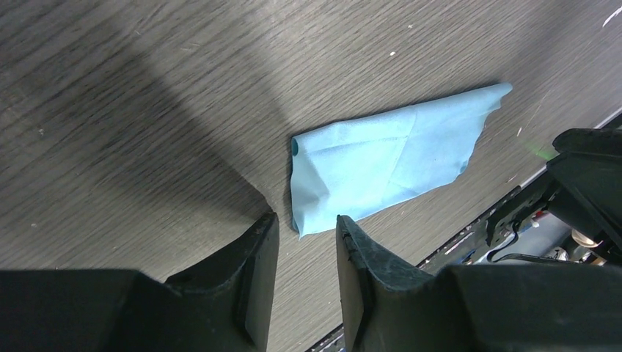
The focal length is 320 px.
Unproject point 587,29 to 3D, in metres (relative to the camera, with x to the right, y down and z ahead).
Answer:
(0.173, -0.093, 0.196)

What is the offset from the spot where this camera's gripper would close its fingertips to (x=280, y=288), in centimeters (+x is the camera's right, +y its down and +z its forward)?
(-1.6, 5.1, 4.6)

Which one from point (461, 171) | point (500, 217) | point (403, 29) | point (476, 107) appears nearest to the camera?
point (403, 29)

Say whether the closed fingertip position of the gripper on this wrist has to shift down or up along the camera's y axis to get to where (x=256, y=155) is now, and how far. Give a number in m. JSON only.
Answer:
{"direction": "up", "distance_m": 0.026}

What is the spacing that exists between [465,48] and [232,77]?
0.11m

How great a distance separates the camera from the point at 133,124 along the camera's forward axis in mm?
93

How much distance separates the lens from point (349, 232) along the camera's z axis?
0.11 metres

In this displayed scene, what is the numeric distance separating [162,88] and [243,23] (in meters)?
0.03

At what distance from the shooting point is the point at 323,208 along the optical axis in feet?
0.53

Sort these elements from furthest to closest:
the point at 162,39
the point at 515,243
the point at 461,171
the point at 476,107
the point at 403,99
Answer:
the point at 515,243, the point at 461,171, the point at 476,107, the point at 403,99, the point at 162,39

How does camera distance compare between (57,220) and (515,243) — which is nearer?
(57,220)

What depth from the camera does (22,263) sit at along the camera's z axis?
101 millimetres

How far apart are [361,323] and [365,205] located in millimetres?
115

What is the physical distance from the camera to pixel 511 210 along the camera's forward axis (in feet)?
1.05

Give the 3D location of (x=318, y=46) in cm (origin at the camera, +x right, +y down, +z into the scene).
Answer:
(0.3, -4.5, 10.9)

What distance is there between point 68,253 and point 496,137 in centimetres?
24.8

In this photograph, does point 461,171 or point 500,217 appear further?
point 500,217

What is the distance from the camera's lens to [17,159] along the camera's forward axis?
0.08 metres

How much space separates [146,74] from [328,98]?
6.5 cm

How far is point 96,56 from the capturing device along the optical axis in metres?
0.08

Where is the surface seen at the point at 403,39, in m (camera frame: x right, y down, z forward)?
(0.037, -0.055, 0.126)

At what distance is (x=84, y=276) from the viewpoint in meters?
0.03

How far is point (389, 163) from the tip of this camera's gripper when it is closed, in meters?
0.05

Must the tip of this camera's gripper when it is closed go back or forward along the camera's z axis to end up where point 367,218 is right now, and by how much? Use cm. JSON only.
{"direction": "forward", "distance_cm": 4.8}

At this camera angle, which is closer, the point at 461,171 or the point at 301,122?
the point at 301,122

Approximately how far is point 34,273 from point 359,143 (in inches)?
5.00

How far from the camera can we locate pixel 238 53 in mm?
96
